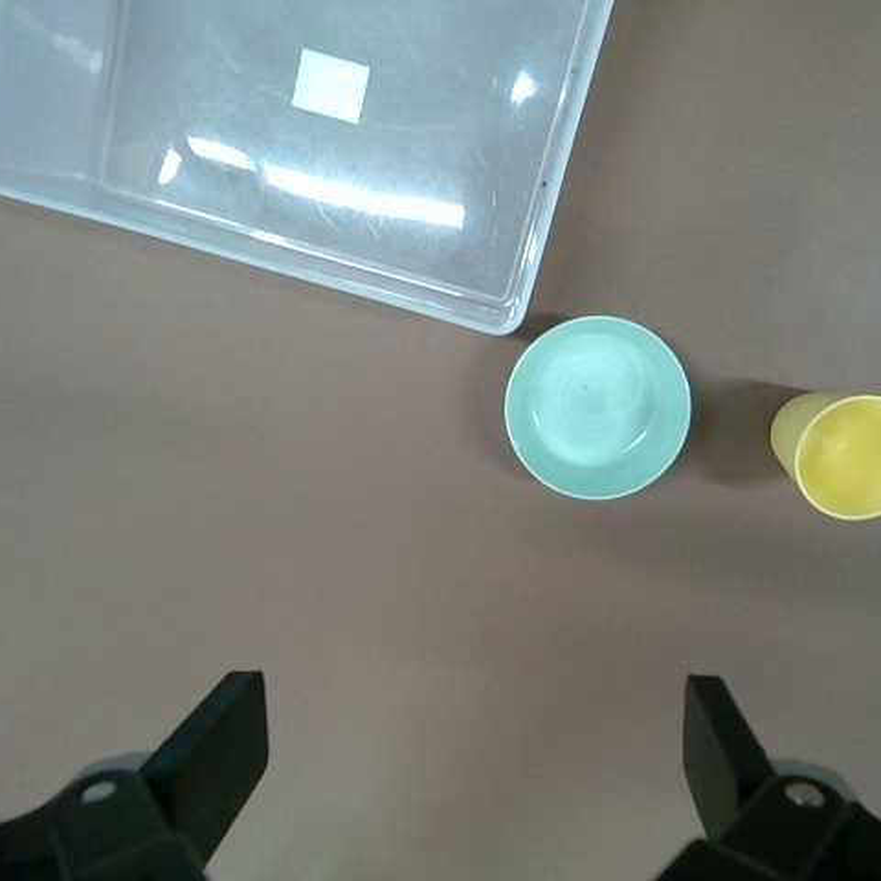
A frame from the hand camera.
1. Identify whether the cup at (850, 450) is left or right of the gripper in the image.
Right.
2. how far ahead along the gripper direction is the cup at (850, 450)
Approx. 32.4 centimeters.
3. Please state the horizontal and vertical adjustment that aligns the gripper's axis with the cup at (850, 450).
Right: 23.6 centimeters; up: 3.2 centimeters.
